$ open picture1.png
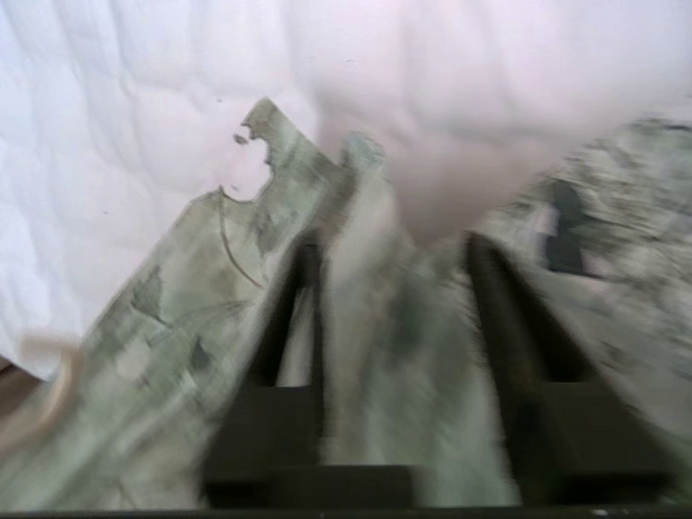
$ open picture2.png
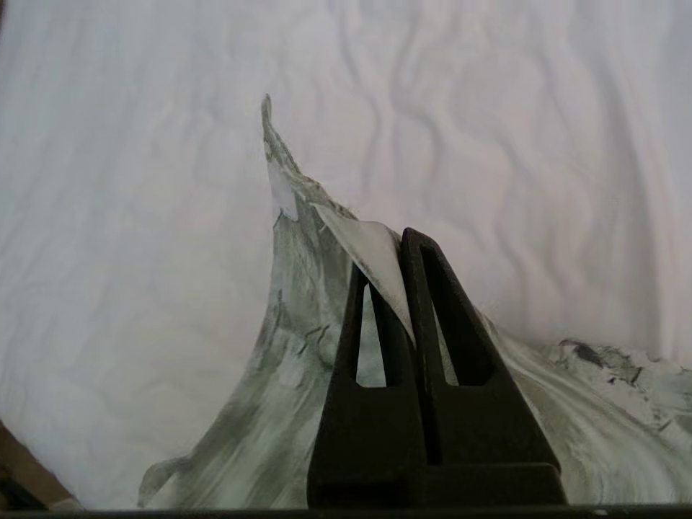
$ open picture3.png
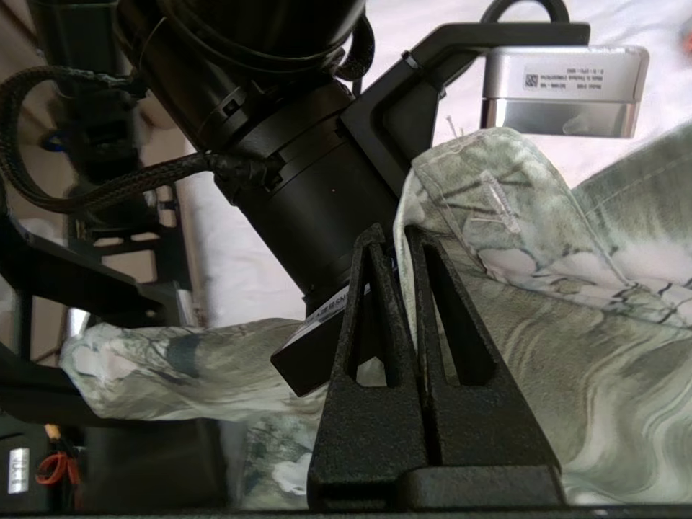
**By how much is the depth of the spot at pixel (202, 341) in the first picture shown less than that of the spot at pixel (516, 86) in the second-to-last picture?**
0.138 m.

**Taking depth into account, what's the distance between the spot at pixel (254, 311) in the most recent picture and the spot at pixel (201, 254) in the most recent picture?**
0.115 m.

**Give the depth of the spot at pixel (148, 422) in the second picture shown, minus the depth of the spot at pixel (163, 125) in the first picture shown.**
0.198 m.

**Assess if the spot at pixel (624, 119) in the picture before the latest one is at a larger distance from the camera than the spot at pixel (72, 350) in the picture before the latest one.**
Nope.

